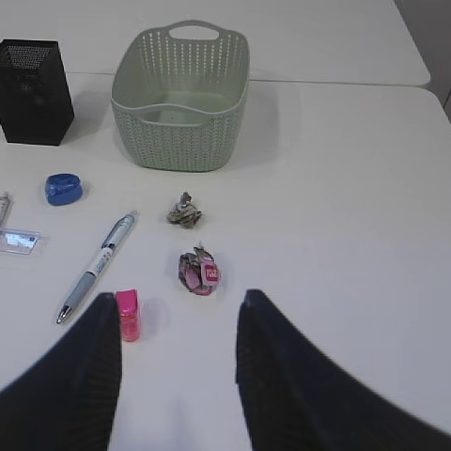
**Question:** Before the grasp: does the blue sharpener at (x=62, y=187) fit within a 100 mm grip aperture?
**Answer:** Yes.

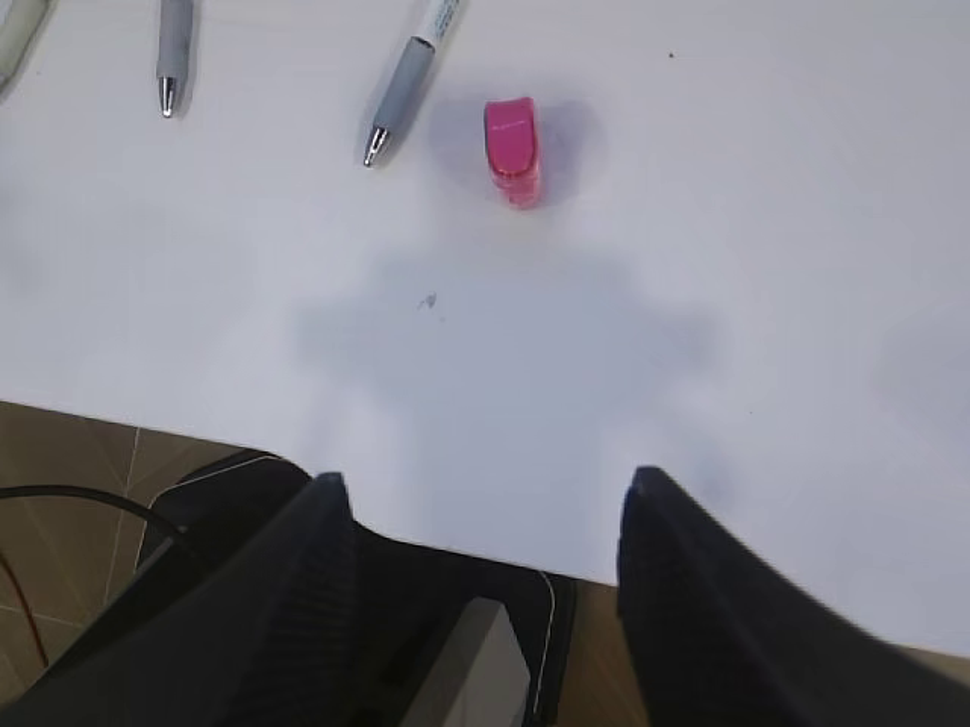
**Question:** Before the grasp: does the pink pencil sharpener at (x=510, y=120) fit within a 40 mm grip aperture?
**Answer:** Yes.

